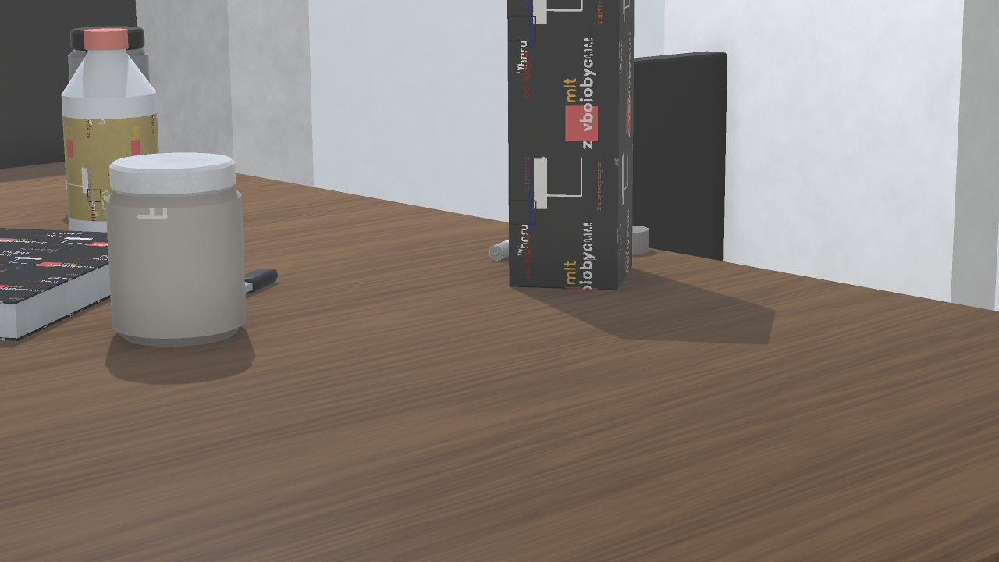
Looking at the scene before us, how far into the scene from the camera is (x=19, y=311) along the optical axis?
0.996m

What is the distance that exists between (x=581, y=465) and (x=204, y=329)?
0.286 m

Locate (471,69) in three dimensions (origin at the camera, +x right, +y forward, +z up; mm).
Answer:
(-75, 4775, 555)

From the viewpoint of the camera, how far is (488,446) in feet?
2.616

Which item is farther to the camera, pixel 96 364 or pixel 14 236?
pixel 14 236

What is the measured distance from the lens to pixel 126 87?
4.143 ft

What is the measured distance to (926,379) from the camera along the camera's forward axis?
901 mm

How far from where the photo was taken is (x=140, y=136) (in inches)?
50.07

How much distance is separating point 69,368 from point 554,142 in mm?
327

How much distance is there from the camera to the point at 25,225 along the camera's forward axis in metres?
1.346

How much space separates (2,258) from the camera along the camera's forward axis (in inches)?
43.63

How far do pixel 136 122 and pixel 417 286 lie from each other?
0.889 feet

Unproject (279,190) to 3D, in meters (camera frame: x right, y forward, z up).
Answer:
(-0.181, 1.498, 0.075)

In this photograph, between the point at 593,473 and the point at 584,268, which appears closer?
the point at 593,473

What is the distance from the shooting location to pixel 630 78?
113.4 centimetres

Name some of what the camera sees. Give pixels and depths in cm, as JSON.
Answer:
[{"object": "jar", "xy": [175, 249], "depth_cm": 96.1}]

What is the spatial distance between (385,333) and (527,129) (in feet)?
0.567

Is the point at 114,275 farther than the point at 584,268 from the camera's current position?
No
